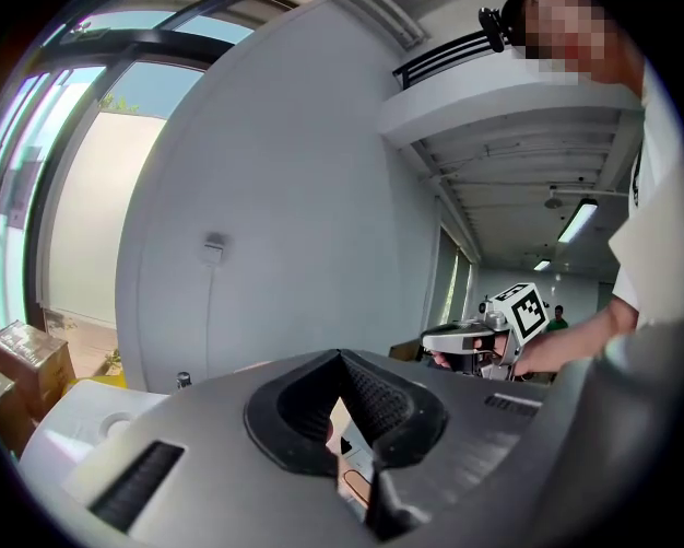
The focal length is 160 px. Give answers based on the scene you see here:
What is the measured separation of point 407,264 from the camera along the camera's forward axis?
53.96 inches

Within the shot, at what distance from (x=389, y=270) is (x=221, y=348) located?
1140mm

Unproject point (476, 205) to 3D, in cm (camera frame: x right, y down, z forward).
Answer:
(192.8, -97.8, 187.0)

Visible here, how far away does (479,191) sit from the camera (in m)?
1.596

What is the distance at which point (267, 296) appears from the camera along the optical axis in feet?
2.297

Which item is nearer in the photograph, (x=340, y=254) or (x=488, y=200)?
(x=340, y=254)

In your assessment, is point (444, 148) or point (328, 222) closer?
point (328, 222)

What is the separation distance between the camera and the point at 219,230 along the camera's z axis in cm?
55.7

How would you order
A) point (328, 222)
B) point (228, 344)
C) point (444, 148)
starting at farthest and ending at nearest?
1. point (444, 148)
2. point (328, 222)
3. point (228, 344)

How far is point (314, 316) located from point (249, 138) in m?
0.929

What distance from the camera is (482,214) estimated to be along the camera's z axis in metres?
2.051

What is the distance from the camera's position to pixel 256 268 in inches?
26.04

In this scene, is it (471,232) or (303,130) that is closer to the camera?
(303,130)

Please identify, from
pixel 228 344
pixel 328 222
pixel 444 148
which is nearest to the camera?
pixel 228 344

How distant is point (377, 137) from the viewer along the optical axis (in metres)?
1.012

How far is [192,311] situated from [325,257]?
2.151 feet

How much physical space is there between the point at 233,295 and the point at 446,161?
2120mm

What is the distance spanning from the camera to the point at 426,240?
1587mm

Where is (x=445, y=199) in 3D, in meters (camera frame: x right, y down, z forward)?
(1.269, -0.911, 1.735)

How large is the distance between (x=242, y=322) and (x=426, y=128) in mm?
1611

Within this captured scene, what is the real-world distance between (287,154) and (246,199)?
308mm

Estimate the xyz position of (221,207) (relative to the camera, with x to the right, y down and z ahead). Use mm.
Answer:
(-486, -268, 549)

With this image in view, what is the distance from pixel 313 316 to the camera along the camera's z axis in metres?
0.847
